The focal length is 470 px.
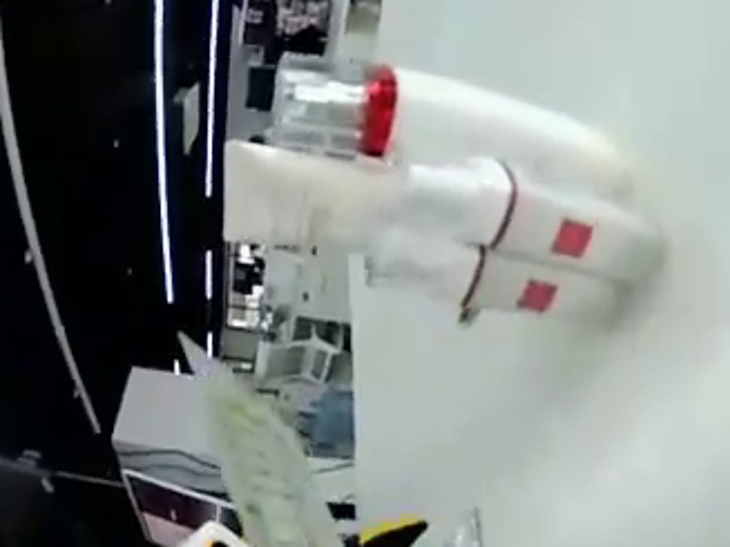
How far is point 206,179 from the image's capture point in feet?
19.086

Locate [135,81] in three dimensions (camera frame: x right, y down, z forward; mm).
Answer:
(-2033, -1919, 3798)

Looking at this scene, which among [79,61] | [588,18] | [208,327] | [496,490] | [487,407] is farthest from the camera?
[208,327]

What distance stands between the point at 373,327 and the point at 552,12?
551 mm

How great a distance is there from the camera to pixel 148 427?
423.1cm

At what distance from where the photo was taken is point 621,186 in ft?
0.666

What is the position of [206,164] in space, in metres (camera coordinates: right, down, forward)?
(-1.976, -1.471, 5.724)

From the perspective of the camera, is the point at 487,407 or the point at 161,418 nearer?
the point at 487,407

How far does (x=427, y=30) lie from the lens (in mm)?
577

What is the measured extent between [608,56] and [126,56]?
4403 mm

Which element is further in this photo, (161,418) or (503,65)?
(161,418)

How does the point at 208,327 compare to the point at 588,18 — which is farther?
the point at 208,327

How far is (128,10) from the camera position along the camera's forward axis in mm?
3343

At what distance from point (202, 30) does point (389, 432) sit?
222.58 inches

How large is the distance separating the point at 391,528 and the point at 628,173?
0.246m

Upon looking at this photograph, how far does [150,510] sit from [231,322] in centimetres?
511.6

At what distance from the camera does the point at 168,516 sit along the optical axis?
0.697 m

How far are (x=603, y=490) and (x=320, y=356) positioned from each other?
341.8 centimetres

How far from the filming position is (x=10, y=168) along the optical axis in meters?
2.287

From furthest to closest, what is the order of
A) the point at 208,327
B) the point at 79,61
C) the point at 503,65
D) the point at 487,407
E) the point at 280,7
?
the point at 208,327 → the point at 280,7 → the point at 79,61 → the point at 503,65 → the point at 487,407

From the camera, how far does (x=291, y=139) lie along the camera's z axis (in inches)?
8.01

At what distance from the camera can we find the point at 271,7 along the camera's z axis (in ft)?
13.636

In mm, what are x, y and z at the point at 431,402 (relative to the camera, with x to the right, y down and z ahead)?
(65, 118, 425)
